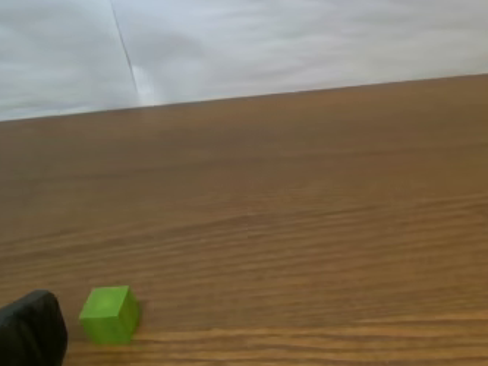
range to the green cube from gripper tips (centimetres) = 25.3
